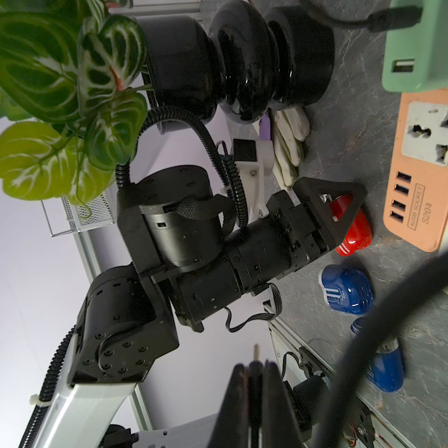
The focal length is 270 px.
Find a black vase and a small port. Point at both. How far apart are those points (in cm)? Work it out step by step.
Black vase: at (261, 64), depth ≈ 24.4 cm
Small port: at (402, 66), depth ≈ 13.1 cm
Difference across the image ≈ 9.2 cm
Depth difference = 24.4 - 13.1 = 11.3 cm
Straight-line distance = √(difference across the image² + depth difference²) = √(9.2² + 11.3²) = 14.6 cm
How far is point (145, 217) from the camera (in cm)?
18.3
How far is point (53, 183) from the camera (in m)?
0.15
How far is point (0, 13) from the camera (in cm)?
12.3
